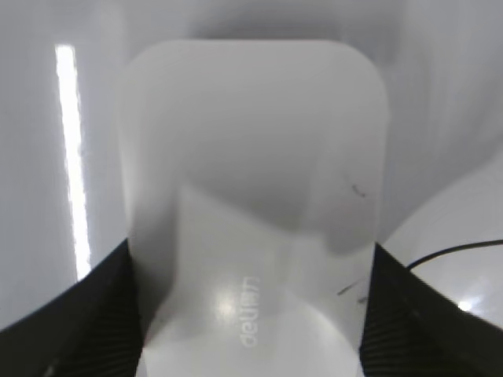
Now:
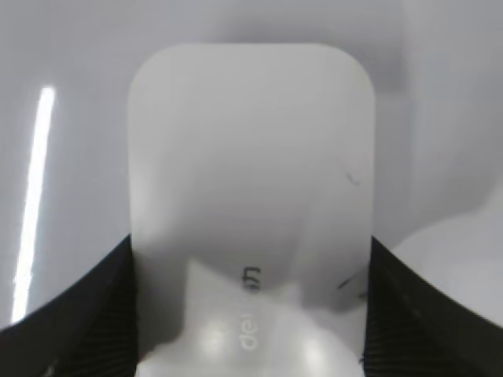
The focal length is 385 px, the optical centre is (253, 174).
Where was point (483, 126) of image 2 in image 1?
[485, 50]
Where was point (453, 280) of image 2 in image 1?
[456, 232]
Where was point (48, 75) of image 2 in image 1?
out of view
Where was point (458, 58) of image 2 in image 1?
out of view
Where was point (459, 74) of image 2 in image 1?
out of view
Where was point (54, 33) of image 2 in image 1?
out of view
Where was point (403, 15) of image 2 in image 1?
out of view
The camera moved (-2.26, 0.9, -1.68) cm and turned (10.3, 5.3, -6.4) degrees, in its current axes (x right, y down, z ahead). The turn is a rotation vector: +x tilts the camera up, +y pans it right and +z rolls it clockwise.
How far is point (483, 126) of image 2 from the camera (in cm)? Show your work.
Same point in image 1: (485, 50)
Lens distortion: small
With the camera's turn undone = (485, 50) rotated by (-10.3, -5.3, 6.4) degrees = (440, 149)
Parallax in x = 440 - 483 = -43 px
Pixels from centre = 440 - 253 = 187 px
Depth = (focal length * move right - pixels from centre * move ahead) / parallax = (385 * (-2.26) - 187 * (-1.68)) / (-43) = (-870.1 - (-314.16)) / (-43) = -555.94 / (-43) = 12.9 cm
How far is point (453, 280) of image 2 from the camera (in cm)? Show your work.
Same point in image 1: (456, 232)
Lens distortion: small
With the camera's turn undone = (456, 232) rotated by (-10.3, -5.3, 6.4) degrees = (410, 322)
Parallax in x = 410 - 453 = -43 px
Pixels from centre = 410 - 253 = 157 px
Depth = (focal length * move right - pixels from centre * move ahead) / parallax = (385 * (-2.26) - 157 * (-1.68)) / (-43) = (-870.1 - (-263.76)) / (-43) = -606.34 / (-43) = 14.1 cm
